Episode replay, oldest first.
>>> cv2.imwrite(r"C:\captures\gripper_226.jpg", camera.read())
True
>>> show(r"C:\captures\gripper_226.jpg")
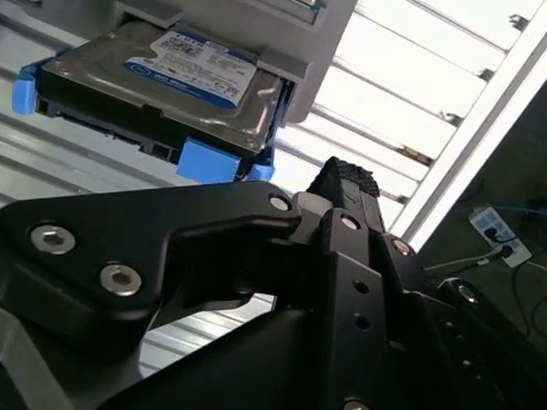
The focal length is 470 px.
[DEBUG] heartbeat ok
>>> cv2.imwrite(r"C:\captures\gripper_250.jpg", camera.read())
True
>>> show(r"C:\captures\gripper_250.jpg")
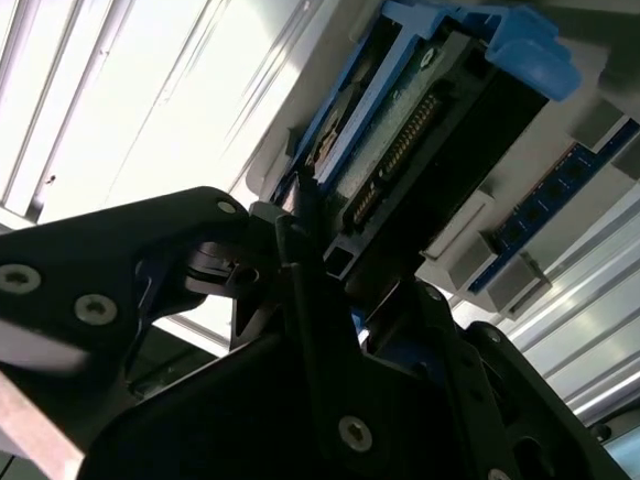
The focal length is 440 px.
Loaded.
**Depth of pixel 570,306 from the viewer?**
0.331 m

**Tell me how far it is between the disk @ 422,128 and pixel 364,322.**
0.057 m

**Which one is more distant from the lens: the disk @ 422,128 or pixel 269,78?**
pixel 269,78

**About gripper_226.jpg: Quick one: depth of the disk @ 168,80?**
0.246 m

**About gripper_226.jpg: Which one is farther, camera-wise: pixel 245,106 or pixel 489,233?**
pixel 489,233

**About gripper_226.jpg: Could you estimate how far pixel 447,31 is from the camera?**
0.328 m

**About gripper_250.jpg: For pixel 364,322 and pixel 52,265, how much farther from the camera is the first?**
0.058 m

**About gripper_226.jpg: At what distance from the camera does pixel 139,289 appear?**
0.073 m

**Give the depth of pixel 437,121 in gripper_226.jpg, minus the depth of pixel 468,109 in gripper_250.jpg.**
0.263 m

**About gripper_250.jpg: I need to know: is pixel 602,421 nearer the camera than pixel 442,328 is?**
no

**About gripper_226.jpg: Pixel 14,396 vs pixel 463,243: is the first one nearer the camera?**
yes

